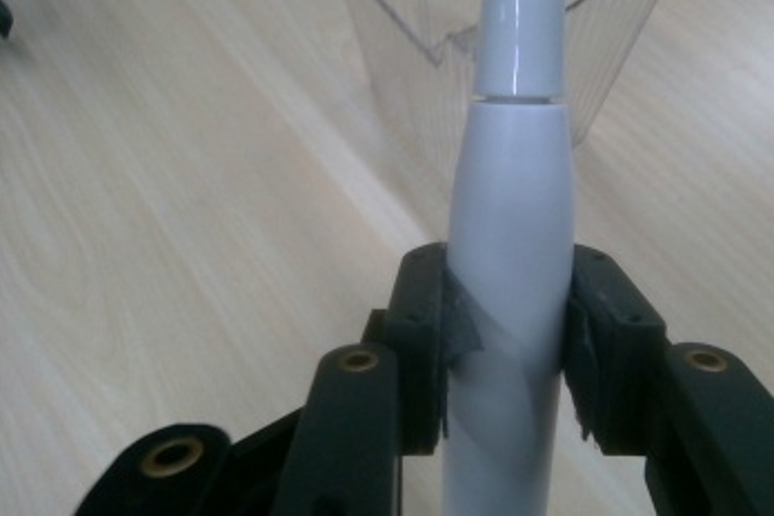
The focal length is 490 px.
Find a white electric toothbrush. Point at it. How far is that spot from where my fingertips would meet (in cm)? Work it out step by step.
Where the fingertips would meet: at (495, 277), depth ~ 11.2 cm
White electric toothbrush: at (512, 199), depth ~ 8.2 cm
Forward = object depth - fingertip depth = 8.2 - 11.2 = -3.0 cm
Right of the fingertips ~ 0.0 cm
Down from the fingertips ~ -1.5 cm
Total distance = sqrt(forward**2 + right**2 + down**2) = sqrt((-3.0)**2 + 0.0**2 + (-1.5)**2) = 3.4 cm
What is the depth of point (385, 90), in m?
0.241
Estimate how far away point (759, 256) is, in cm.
23.2
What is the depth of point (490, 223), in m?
0.083
